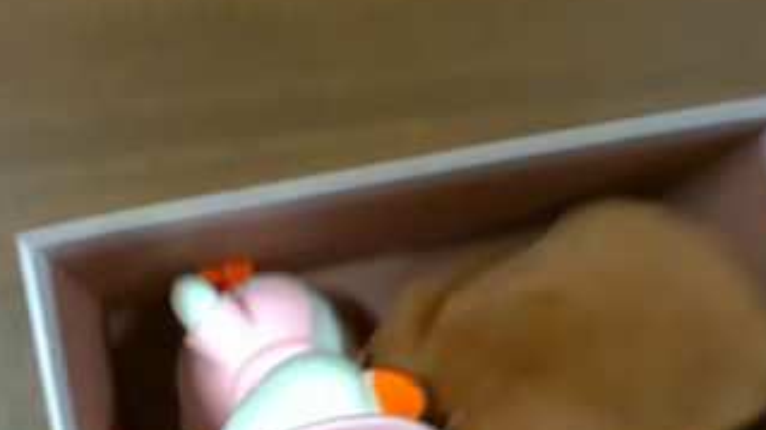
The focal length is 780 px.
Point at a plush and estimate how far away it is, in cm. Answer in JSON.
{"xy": [591, 344], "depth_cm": 18.6}
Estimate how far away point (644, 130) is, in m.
0.191
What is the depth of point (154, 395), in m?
0.252
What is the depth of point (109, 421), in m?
0.214
